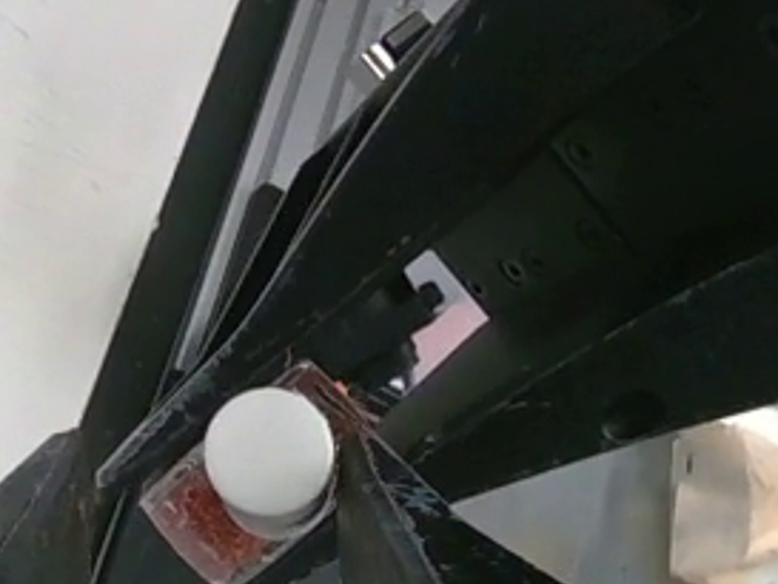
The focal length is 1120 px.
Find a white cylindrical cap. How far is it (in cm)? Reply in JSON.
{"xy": [266, 454], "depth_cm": 13.8}
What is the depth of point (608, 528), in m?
0.727
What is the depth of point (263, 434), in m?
0.139
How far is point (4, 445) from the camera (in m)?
0.559
